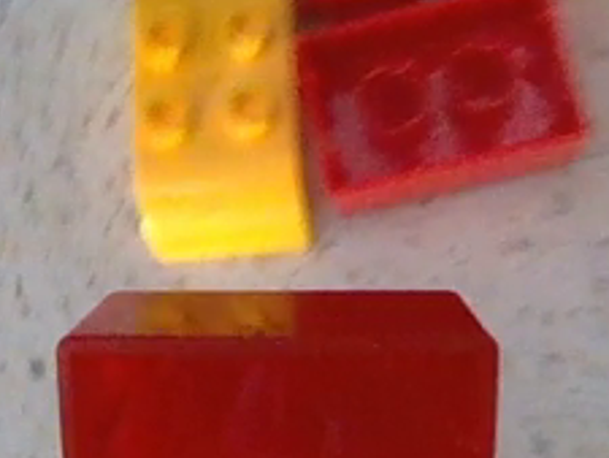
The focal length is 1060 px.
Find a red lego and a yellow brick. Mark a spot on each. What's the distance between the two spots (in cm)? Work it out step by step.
Red lego: at (280, 453), depth ≈ 7.3 cm
Yellow brick: at (220, 191), depth ≈ 20.0 cm
Gap across the image ≈ 2.2 cm
Depth gap = 20.0 − 7.3 = 12.7 cm
Total distance = √(gap across the image² + depth gap²) = √(2.2² + 12.7²) = 12.9 cm
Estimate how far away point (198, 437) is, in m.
0.073
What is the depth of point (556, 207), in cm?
20.6
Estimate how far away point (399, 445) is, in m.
0.072
